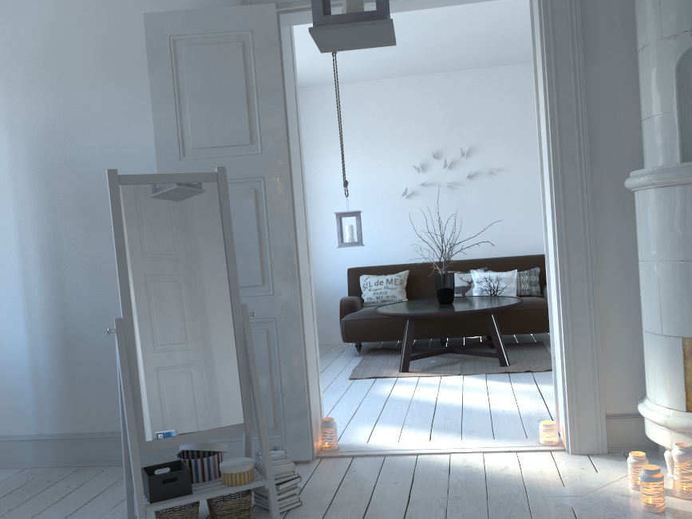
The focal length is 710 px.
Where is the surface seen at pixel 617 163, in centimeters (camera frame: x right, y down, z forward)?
(131, -47, 341)

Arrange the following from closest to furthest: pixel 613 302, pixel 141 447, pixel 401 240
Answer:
pixel 141 447 < pixel 613 302 < pixel 401 240

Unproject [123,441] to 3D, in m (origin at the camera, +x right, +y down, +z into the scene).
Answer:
(-0.91, 0.75, 2.90)

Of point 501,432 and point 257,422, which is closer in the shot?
point 257,422

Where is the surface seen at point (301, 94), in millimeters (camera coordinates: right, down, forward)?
(-483, -1787, 7698)

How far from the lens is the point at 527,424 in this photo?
404 centimetres

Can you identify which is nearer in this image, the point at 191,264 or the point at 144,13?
the point at 191,264

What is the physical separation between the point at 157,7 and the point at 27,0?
2.45ft

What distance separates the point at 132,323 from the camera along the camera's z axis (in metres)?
2.83

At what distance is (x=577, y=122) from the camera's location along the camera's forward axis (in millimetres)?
3380

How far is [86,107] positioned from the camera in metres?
3.86

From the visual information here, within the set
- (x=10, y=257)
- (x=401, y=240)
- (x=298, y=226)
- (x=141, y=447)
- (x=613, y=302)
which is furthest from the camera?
(x=401, y=240)

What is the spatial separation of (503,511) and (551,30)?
2.21 meters

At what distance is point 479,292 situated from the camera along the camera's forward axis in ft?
22.6

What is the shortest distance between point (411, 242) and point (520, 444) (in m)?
4.10

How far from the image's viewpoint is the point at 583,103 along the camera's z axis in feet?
11.1

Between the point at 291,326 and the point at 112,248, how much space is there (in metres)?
1.10

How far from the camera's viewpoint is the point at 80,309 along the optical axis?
3915 millimetres

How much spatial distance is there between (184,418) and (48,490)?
1173 millimetres

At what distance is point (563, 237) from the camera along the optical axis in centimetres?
341

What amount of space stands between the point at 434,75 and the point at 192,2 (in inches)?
163

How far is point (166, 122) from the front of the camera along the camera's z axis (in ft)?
11.8

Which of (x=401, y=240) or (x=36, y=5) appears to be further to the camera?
(x=401, y=240)
